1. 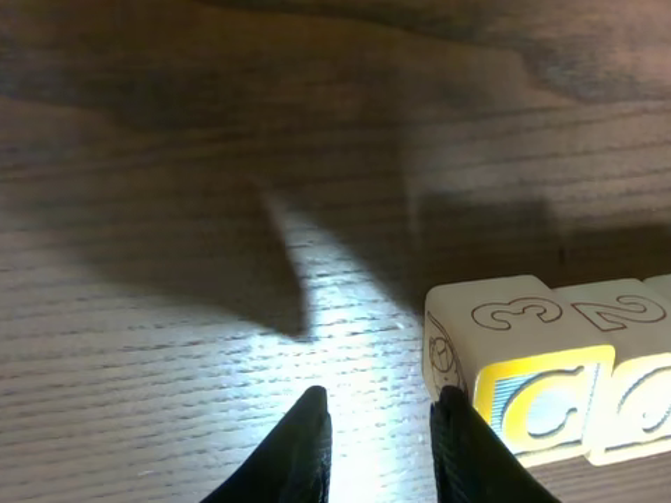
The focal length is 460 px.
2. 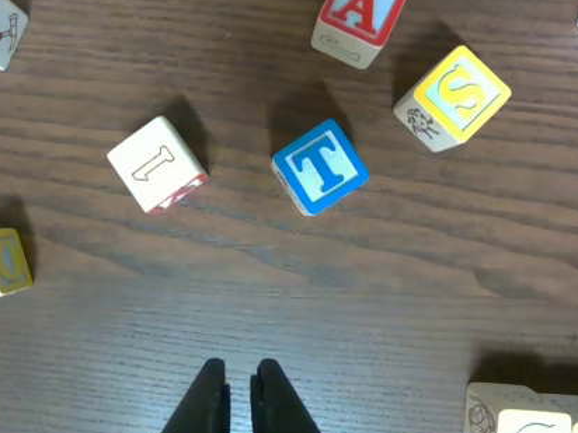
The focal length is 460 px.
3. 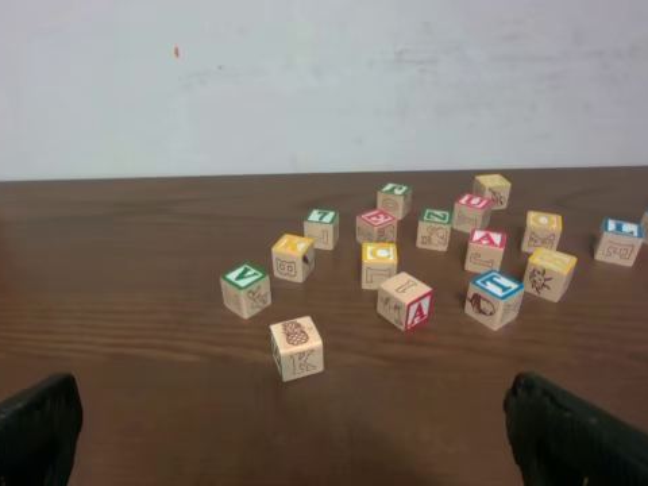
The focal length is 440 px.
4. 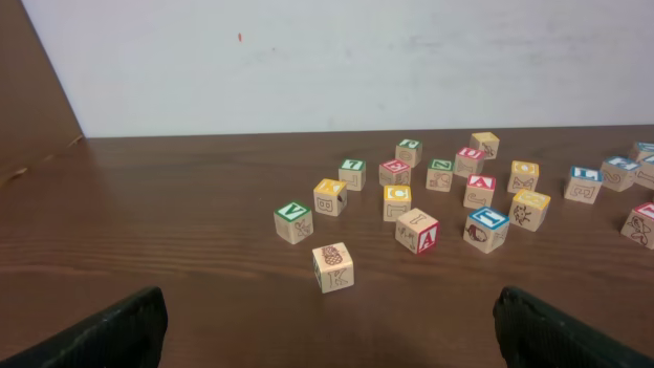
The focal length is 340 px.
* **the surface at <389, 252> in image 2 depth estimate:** 22.5 centimetres
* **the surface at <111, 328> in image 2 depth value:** 21.6 centimetres
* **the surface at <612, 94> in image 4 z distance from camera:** 55.8 centimetres
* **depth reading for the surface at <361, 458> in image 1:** 12.7 centimetres
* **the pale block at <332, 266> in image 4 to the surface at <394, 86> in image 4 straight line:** 38.4 centimetres
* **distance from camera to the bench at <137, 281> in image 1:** 9.8 centimetres
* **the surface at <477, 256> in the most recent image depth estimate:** 33.4 centimetres
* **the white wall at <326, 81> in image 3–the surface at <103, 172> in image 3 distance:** 35.0 centimetres
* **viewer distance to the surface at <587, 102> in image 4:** 56.7 centimetres
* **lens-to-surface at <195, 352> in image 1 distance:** 10.6 centimetres
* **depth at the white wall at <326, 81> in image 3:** 55.9 centimetres
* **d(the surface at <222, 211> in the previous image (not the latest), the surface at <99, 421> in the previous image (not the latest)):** 29.5 centimetres
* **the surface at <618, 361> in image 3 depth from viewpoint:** 32.3 centimetres
